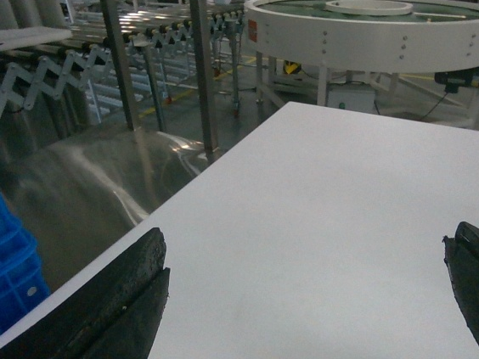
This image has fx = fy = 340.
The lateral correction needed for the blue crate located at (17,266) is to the left.
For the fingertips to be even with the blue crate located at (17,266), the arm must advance 19.4 centimetres.
